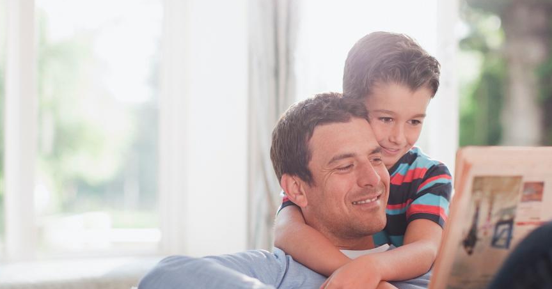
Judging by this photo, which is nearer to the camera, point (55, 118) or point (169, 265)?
point (169, 265)

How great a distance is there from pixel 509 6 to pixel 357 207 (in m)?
8.95

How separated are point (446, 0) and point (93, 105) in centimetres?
212

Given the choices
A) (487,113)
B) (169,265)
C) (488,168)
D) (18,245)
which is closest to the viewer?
(488,168)

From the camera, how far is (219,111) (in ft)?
11.3

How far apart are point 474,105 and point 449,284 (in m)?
8.55

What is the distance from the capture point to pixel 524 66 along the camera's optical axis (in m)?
9.52

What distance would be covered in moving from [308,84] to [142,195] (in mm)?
1104

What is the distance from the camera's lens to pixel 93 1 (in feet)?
11.8

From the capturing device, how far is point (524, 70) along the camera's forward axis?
9.52m

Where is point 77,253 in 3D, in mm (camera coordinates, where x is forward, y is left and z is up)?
(3470, 1035, -570)

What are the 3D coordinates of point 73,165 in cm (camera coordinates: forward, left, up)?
(353, 107, -11)

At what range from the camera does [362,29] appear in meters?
3.83

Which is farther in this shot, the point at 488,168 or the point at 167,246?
the point at 167,246

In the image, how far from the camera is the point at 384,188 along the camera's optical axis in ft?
4.81

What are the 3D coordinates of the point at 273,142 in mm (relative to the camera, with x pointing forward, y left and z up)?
(1599, 6, 4)

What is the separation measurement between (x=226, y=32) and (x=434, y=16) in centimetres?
129

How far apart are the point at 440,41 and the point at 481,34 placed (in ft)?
19.1

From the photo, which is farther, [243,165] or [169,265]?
[243,165]

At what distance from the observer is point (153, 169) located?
145 inches

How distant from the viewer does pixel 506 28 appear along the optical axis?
9.50 m

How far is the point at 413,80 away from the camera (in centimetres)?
162

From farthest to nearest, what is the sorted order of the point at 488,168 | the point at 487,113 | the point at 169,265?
the point at 487,113
the point at 169,265
the point at 488,168
